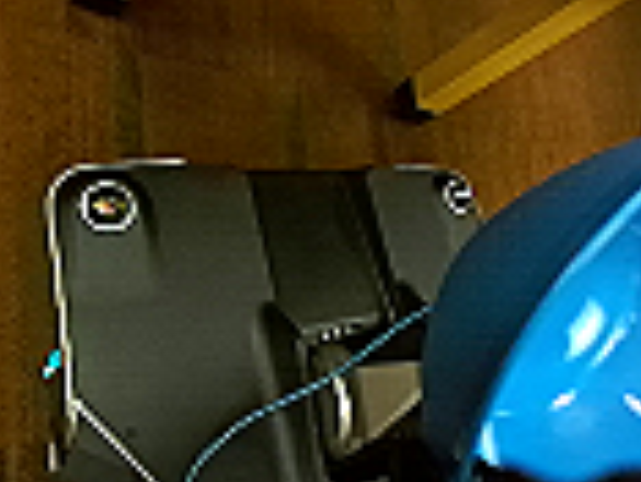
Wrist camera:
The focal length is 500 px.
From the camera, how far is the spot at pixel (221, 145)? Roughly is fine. The camera is 94 cm from the spot at pixel (221, 145).
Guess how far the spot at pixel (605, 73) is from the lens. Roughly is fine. Its depth is about 182 cm.
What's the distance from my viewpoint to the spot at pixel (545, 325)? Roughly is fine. Maybe 16 cm.
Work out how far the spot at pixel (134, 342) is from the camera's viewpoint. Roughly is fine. Estimated at 52 cm.
